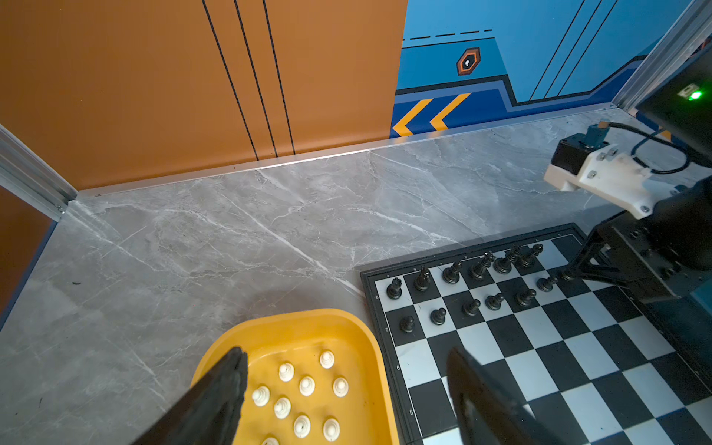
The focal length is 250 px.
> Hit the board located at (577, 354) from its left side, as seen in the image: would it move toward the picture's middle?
no
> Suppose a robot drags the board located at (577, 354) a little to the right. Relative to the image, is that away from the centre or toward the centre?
away from the centre
